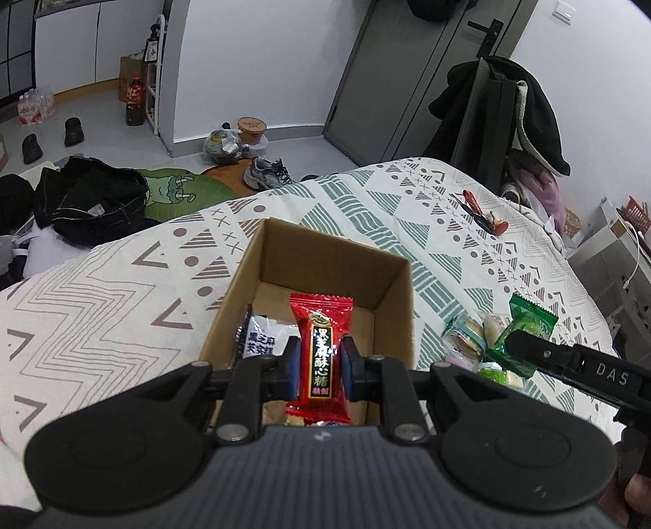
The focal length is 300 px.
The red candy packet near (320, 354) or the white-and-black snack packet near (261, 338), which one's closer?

red candy packet

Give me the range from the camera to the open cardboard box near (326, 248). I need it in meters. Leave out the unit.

0.305

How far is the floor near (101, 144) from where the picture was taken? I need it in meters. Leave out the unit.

1.121

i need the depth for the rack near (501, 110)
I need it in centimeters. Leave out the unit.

62.5

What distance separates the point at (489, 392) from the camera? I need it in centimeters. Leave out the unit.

7.4

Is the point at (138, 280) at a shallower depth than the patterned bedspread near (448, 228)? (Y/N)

Y.

